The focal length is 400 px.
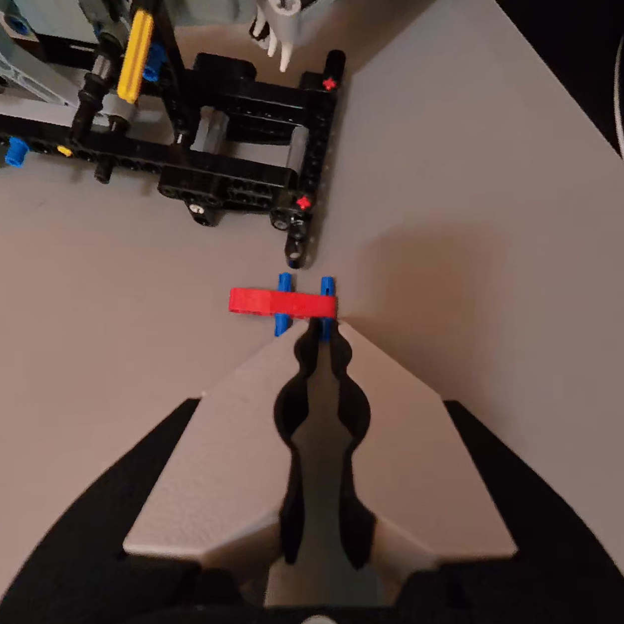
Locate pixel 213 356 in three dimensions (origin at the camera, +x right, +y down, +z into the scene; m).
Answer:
(-0.038, 0.019, 0.156)

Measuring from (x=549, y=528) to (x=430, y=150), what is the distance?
15.0 cm

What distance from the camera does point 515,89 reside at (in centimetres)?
17.9

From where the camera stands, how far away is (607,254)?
0.508 feet

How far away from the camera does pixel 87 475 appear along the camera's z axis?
0.477 ft

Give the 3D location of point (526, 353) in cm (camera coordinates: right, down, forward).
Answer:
(8.0, 1.7, 14.6)

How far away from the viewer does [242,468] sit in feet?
0.247

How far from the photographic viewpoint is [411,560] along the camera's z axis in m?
0.060

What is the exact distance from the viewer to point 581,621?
4.9cm

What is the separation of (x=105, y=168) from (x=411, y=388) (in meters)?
0.130

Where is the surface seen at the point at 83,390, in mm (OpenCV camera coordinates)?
(-89, 33, 155)

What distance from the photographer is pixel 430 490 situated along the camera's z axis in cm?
7.0

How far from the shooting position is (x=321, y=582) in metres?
0.128

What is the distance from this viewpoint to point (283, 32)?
122 millimetres
